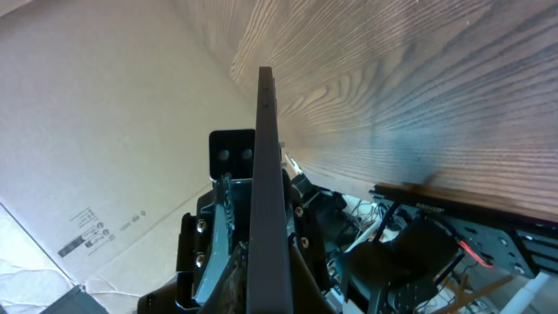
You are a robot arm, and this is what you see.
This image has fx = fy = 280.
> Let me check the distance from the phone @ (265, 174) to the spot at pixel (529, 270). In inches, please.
approx. 13.4in
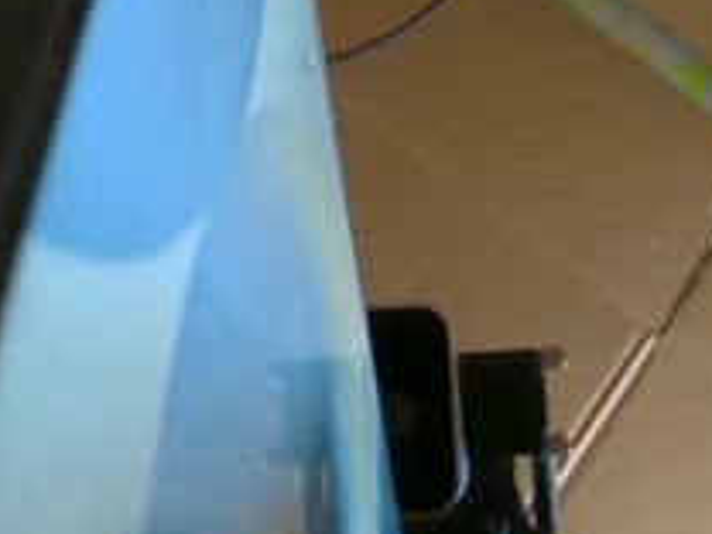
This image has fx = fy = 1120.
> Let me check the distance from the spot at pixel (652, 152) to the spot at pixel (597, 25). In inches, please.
approx. 5.2in
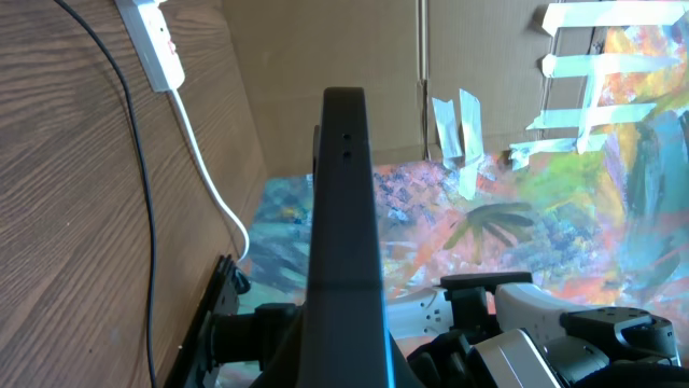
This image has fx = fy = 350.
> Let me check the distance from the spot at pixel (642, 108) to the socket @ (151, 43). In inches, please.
approx. 44.5in
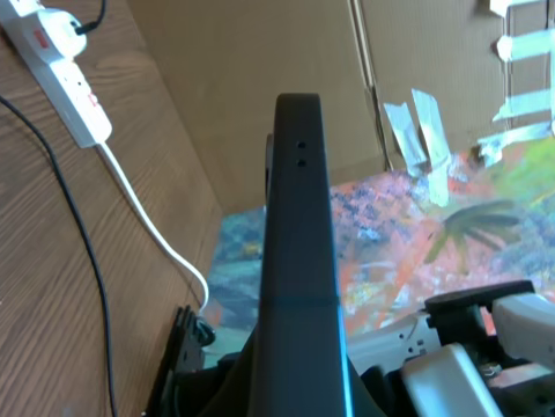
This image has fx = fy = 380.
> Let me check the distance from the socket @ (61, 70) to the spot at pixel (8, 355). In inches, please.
approx. 12.3in
